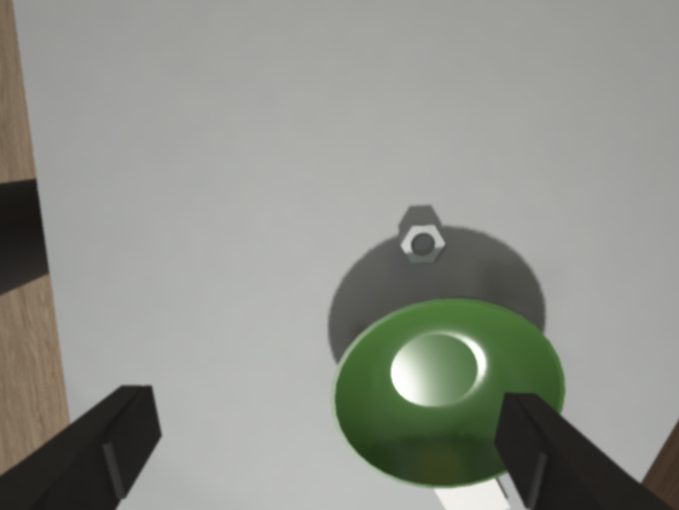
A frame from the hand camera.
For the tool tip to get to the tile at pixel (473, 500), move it 12.6 cm right, 24.2 cm down and 17.5 cm forward.
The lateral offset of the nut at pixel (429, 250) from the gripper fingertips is 6.5 cm right.
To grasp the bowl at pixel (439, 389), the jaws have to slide right.
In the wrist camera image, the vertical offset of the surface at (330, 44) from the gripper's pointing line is 11.9 cm up.
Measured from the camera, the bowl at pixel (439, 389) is 31.9 cm away.
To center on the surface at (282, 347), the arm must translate left.
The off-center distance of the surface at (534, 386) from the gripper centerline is 14.6 cm right.
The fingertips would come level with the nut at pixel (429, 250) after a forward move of 18.0 cm.
